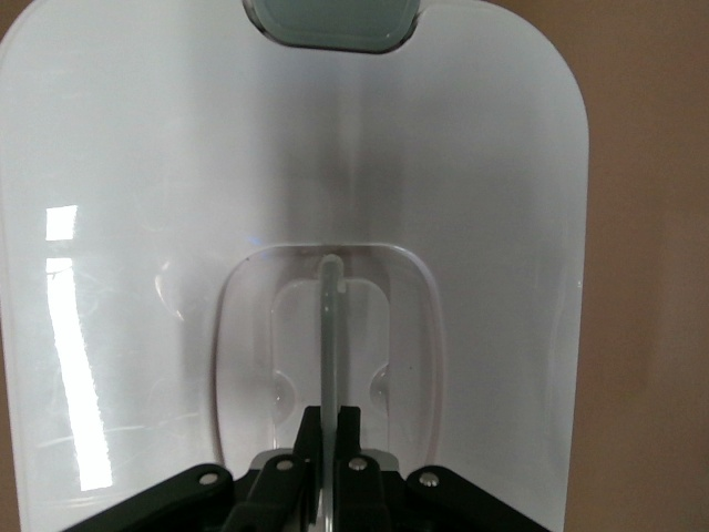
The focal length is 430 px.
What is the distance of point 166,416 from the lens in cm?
18.1

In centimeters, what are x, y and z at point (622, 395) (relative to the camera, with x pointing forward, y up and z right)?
(39.3, -11.5, 24.4)

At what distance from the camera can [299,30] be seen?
0.571 feet

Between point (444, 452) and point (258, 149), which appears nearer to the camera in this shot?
point (258, 149)

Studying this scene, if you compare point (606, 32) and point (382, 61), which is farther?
point (606, 32)

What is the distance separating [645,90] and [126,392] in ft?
1.421

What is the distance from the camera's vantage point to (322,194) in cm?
18.2

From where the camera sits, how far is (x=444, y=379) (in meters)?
0.202

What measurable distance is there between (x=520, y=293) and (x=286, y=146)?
0.415 ft

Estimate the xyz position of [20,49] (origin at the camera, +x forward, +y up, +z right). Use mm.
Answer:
(151, 78, -120)

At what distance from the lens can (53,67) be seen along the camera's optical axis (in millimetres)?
155

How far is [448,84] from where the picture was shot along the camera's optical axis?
18.7 cm

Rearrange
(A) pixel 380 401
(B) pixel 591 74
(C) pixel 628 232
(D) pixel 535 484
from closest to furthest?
(A) pixel 380 401 → (D) pixel 535 484 → (B) pixel 591 74 → (C) pixel 628 232

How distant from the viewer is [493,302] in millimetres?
202

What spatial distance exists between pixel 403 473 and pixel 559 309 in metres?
0.110

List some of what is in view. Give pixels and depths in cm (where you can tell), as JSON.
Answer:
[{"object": "white lid", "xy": [145, 222], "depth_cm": 16.9}, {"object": "clear handle", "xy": [330, 334]}]

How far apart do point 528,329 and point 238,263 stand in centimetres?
14.0

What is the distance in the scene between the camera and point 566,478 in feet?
0.743
